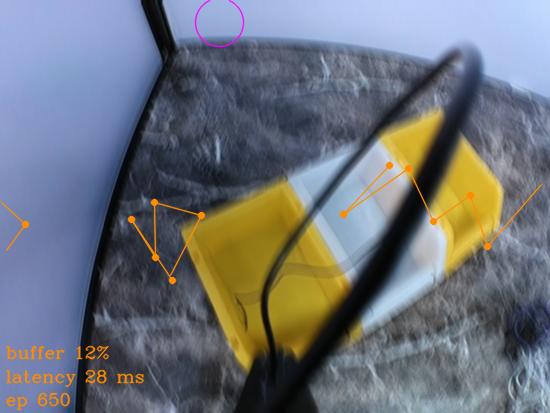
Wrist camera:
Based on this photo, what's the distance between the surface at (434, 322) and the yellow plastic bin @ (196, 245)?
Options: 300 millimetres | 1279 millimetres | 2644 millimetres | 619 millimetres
300 millimetres
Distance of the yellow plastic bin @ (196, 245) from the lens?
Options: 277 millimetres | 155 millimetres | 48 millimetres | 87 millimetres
277 millimetres
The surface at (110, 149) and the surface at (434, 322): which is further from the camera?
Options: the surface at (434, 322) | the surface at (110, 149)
the surface at (110, 149)
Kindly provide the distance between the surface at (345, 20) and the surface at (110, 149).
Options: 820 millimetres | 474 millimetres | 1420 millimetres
474 millimetres
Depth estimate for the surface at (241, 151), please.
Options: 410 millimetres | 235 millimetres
410 millimetres
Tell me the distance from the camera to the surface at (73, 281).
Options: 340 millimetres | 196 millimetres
340 millimetres
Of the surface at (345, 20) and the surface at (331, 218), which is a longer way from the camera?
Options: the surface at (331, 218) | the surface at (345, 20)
the surface at (345, 20)
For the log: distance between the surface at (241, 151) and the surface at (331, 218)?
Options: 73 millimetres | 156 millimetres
156 millimetres
